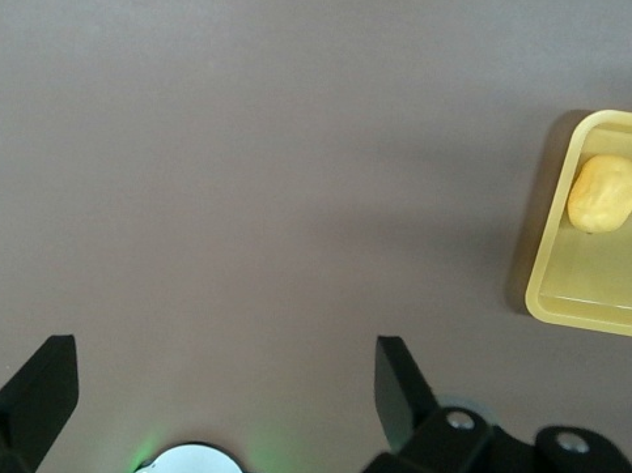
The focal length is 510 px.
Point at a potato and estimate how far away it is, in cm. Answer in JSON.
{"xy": [605, 192], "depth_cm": 56.3}
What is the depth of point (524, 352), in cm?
65.3
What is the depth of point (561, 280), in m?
0.63
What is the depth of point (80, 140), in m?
0.63
